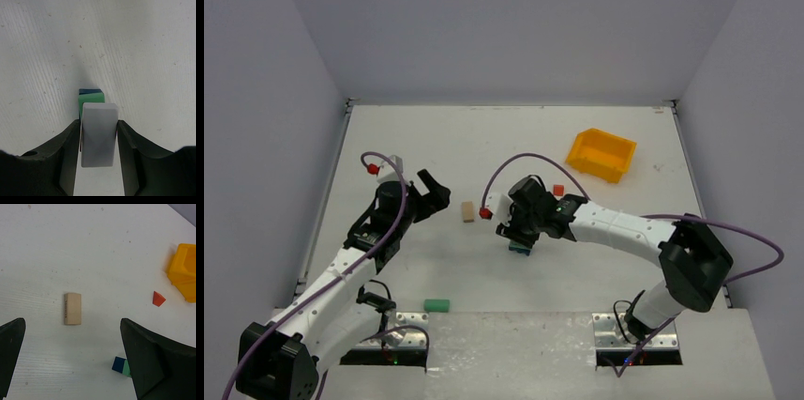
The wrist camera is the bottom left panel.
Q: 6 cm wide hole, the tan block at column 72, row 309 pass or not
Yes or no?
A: Yes
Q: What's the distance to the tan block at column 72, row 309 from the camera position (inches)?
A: 12 in or so.
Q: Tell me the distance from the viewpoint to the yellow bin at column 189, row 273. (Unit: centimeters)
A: Estimated at 44 cm.
